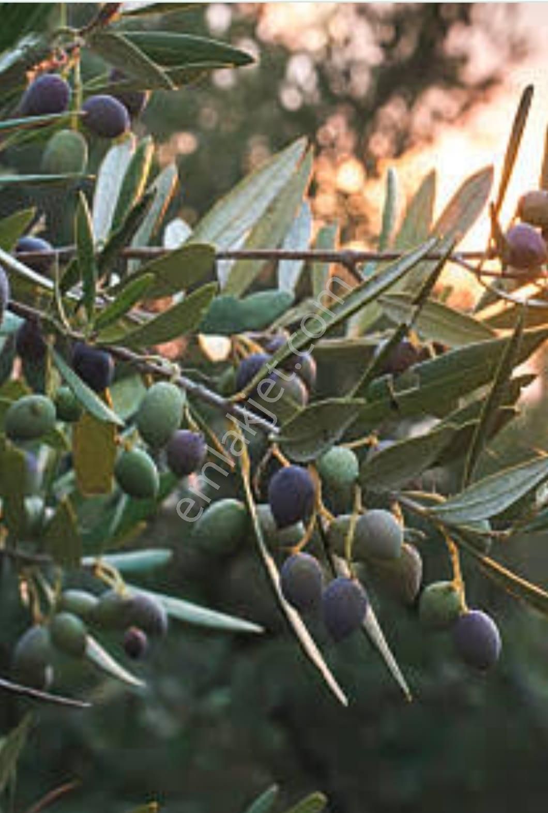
**depth from camera for the ripening olive seen at <160, 413>
Answer in inches.**
27.6 inches

**depth from camera for the narrow green leaf seen at <284, 604>
Answer in inches.**
28.4 inches

**depth from camera for the surface at <15, 507>
Answer in inches.**
36.2 inches

**depth from camera for the brown branch seen at <162, 374>
Answer in inches.**
28.7 inches

**depth from camera for the surface at <180, 322>
Answer in inches.**
28.1 inches

**depth from camera for the surface at <243, 223>
Answer in inches.**
31.8 inches

